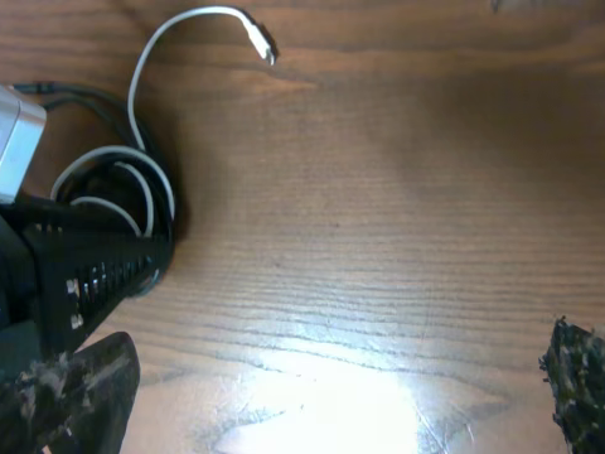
<question>Which would the camera see as farther away: the coil @ (122, 189) or point (546, 182)?</question>
<answer>the coil @ (122, 189)</answer>
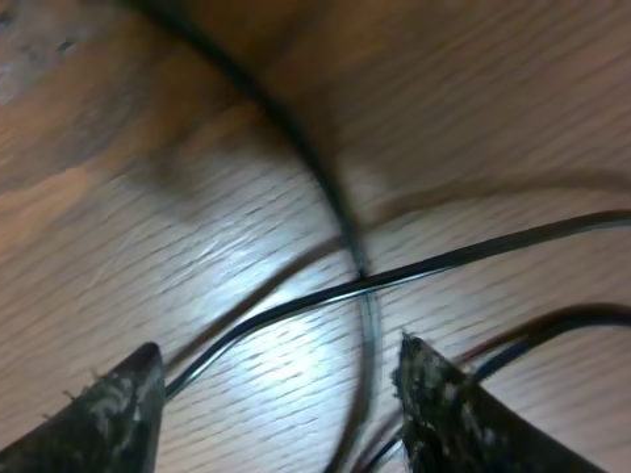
<question>Which would the camera see as farther away: point (230, 364) or point (416, 104)?</question>
<answer>point (230, 364)</answer>
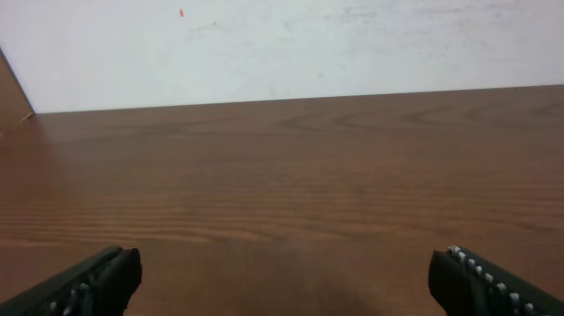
<question>Which would the camera see as farther away: the white wall @ (295, 30) or point (319, 232)?</question>
<answer>the white wall @ (295, 30)</answer>
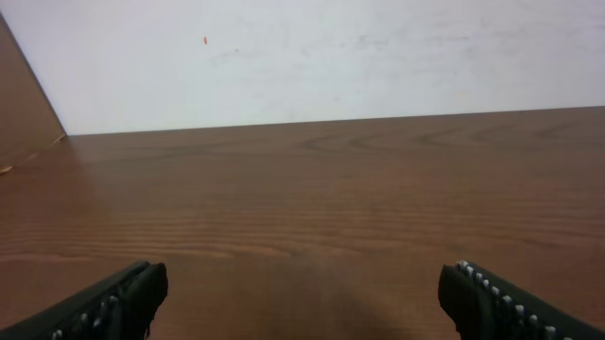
<question>Which would the camera see as farther away: the white wall @ (312, 57) or point (567, 190)?</question>
<answer>the white wall @ (312, 57)</answer>
